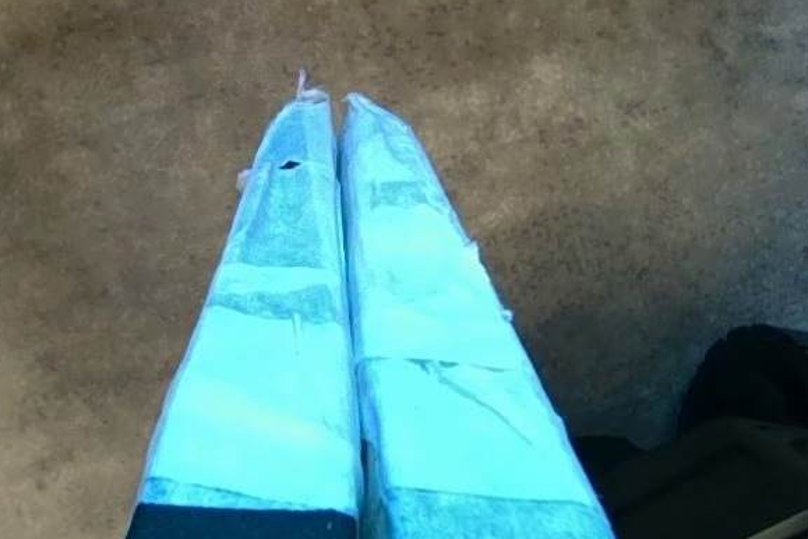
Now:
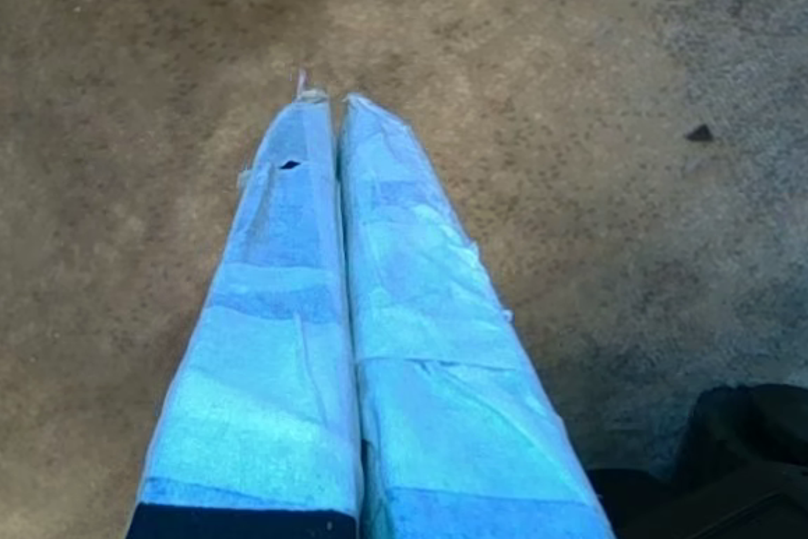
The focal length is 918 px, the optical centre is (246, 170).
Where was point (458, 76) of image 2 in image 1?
[626, 149]
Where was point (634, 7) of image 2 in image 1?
[794, 125]
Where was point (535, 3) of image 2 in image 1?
[711, 101]
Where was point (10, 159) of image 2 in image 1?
[205, 129]
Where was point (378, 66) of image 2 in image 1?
[561, 124]
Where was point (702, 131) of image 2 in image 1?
out of view
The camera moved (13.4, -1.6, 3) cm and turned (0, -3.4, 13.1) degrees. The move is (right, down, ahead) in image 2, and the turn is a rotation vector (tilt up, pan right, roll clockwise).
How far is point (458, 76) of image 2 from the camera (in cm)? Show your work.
Match in image 1: (626, 149)
Lens distortion: small
Without the rotation = (626, 149) rotated by (0, 3.4, -13.1) degrees = (676, 54)
Shift in x = 676 - 458 = 218 px
Pixels from centre = 676 - 246 = 430 px
Depth = (focal length * move right - pixels from centre * move ahead) / shift = (918 * 13.4 - 430 * 3) / 218 = (12301.2 - 1290) / 218 = 11011.2 / 218 = 50.5 cm
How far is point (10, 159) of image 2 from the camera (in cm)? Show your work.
Match in image 1: (205, 129)
Lens distortion: small
Without the rotation = (205, 129) rotated by (0, 3.4, -13.1) degrees = (251, 133)
Shift in x = 251 - 10 = 241 px
Pixels from centre = 251 - 246 = 5 px
Depth = (focal length * move right - pixels from centre * move ahead) / shift = (918 * 13.4 - 5 * 3) / 241 = (12301.2 - 15) / 241 = 12286.2 / 241 = 51.0 cm
